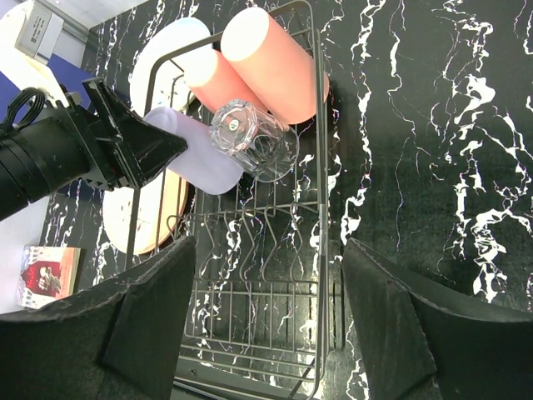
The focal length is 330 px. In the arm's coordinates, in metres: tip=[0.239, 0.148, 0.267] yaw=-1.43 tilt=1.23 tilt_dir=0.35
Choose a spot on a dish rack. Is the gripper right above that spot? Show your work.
Dish rack: at (258, 324)
Where the gripper would land: (385, 279)
Gap right in the picture: about -0.164 m
Gap up in the picture: about -0.051 m
Picture right, in the arm's axes = (cos(yaw), sin(yaw)) = (cos(-1.43), sin(-1.43)) = (0.140, -0.990)
Picture up, in the arm's axes = (-sin(yaw), cos(yaw)) = (0.990, 0.140)
Move = gap right * picture right + gap up * picture up = -0.164 * (0.140, -0.990) + (-0.051) * (0.990, 0.140) = (-0.073, 0.155) m
New position = tip + move = (0.239, 0.148) + (-0.073, 0.155) = (0.166, 0.303) m
Distance to move = sqrt((-0.073)^2 + 0.155^2) = 0.171 m
Lined up (within 0.02 m)? 0.171 >= 0.02, so no
